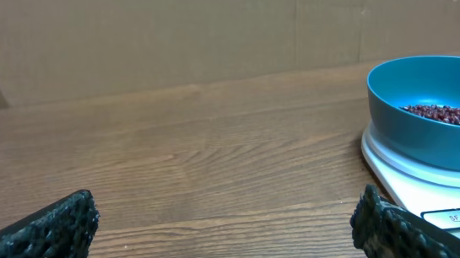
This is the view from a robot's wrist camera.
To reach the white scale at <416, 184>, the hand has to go right.
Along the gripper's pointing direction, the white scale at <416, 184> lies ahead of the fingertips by 14.5 centimetres.
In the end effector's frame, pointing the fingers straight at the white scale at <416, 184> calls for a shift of 19.0 centimetres right and 11.9 centimetres down.
